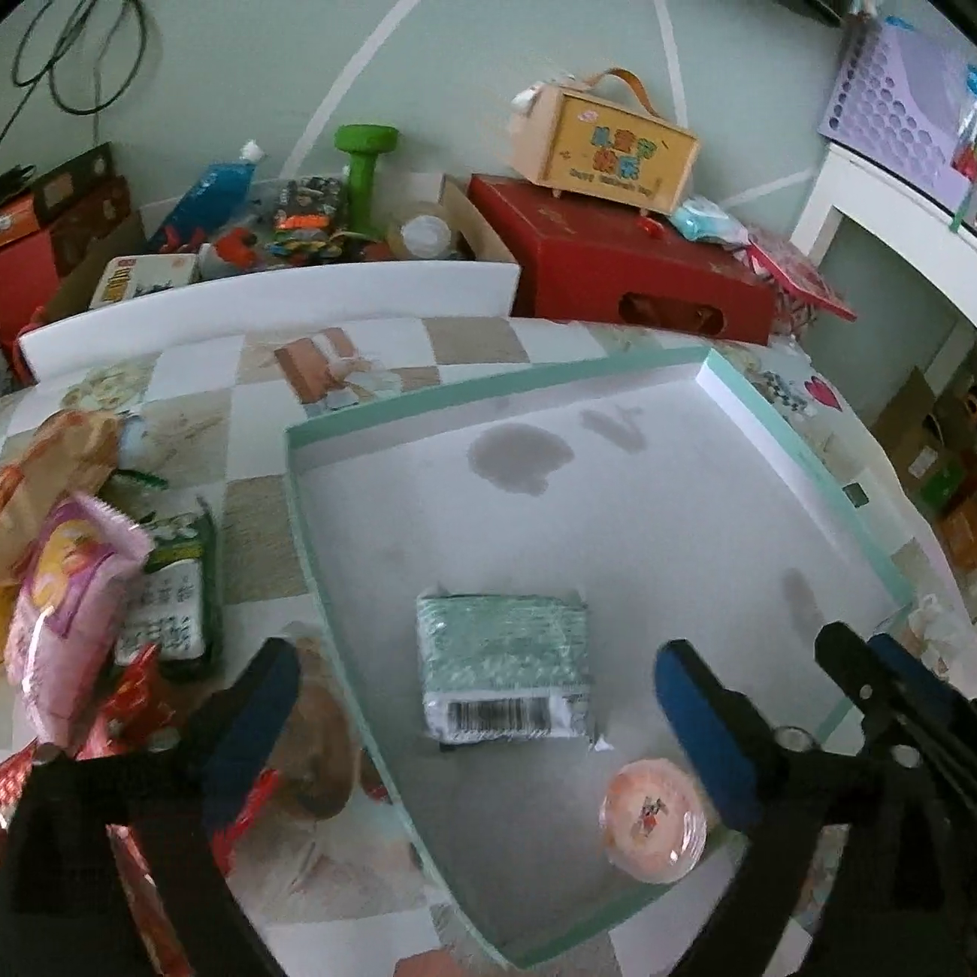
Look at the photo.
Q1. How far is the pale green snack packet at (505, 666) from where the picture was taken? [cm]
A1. about 14.8 cm

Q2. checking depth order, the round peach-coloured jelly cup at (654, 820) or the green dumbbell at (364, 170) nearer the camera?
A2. the round peach-coloured jelly cup

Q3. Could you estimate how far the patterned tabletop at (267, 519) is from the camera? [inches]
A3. about 7.9 in

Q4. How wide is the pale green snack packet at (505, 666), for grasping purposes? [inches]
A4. about 2.3 in

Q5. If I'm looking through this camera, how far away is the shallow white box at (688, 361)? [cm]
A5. about 29.3 cm

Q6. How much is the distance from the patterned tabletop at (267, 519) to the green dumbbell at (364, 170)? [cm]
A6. about 45.0 cm

